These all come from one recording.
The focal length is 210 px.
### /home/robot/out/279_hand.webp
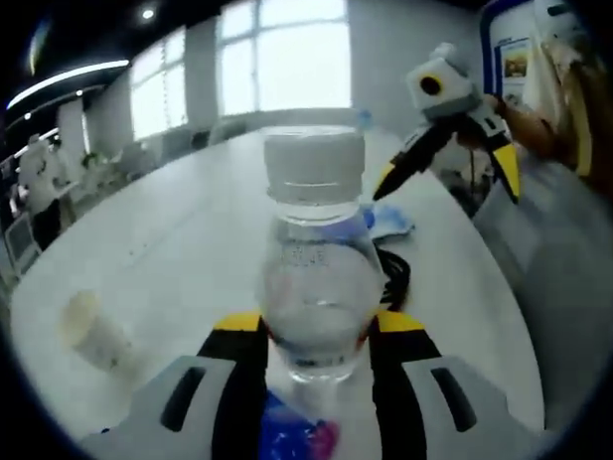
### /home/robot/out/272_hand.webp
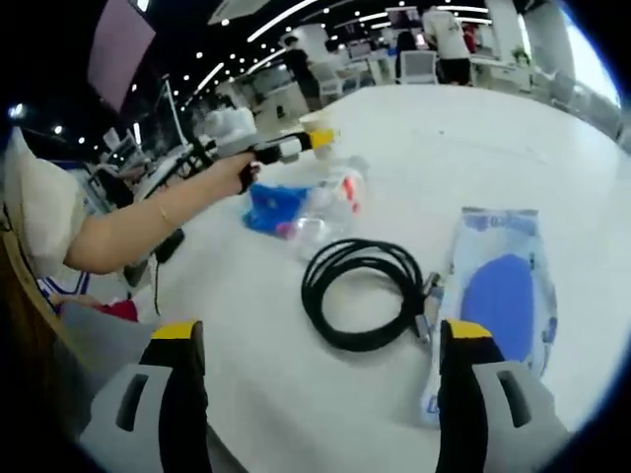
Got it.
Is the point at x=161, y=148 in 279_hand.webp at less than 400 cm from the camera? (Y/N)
Y

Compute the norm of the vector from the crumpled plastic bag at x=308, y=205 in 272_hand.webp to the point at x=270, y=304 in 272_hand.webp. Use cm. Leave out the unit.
12.2

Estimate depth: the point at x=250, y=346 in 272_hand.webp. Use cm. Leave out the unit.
18.8

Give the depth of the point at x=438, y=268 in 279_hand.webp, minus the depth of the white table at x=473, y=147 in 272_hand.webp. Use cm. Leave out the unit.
-3.8

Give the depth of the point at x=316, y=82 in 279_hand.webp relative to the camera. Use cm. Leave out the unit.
193.9

